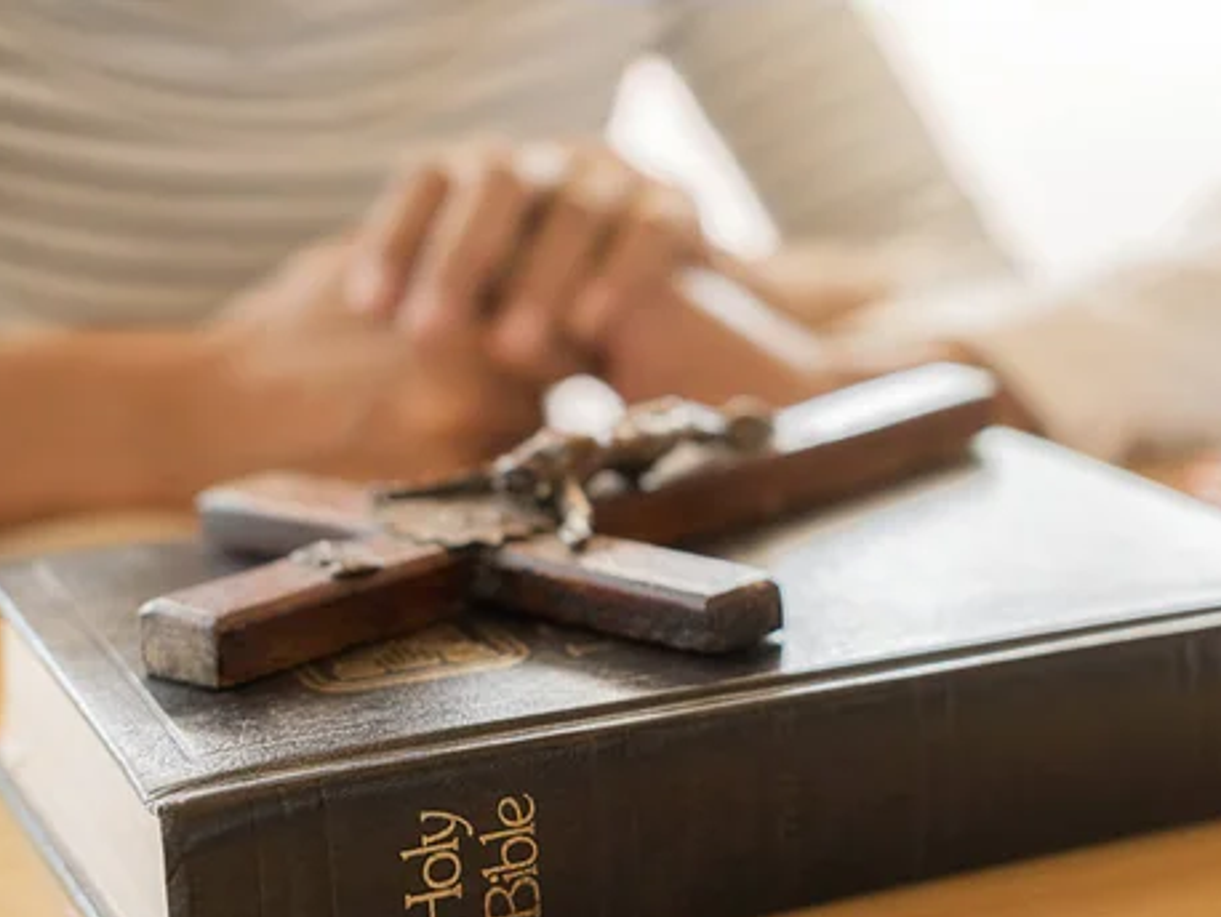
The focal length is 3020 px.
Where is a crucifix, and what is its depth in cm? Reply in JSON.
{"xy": [555, 531], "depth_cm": 52.4}
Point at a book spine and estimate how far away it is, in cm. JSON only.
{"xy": [753, 811], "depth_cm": 48.7}
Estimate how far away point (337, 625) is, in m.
0.495
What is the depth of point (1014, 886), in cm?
50.8
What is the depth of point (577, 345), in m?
0.700
